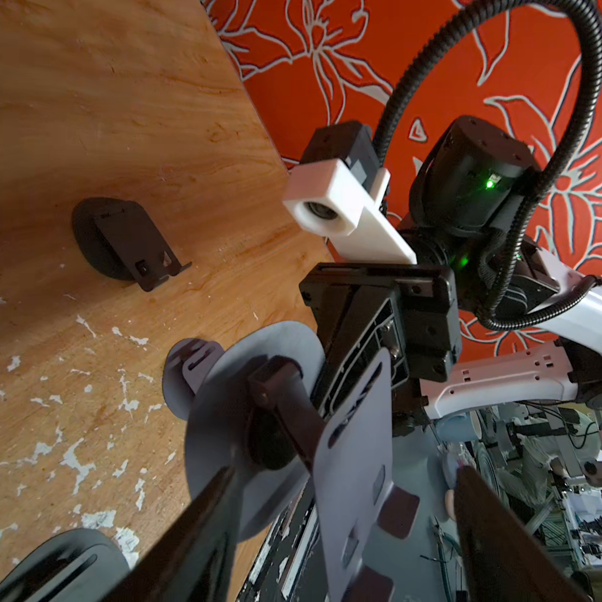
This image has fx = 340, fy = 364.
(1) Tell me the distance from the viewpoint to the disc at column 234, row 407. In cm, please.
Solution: 13.1 centimetres.
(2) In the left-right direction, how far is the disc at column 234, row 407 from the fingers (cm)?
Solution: Left 4.3 centimetres.
